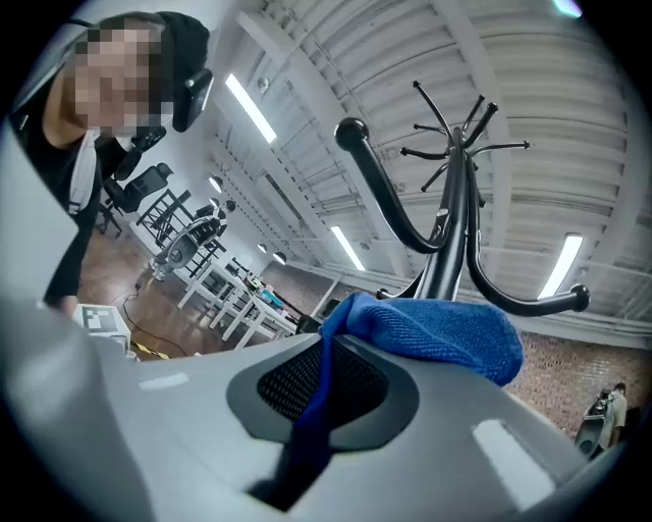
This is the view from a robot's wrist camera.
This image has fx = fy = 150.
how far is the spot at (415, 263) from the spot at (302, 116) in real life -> About 11 feet.
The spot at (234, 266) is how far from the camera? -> About 7 feet.
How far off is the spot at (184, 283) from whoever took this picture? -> About 7 feet.
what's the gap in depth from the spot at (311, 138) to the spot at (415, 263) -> About 3 feet.
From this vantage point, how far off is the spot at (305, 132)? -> About 7 feet.
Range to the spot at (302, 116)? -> About 6 feet.
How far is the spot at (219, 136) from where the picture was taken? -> About 10 feet.
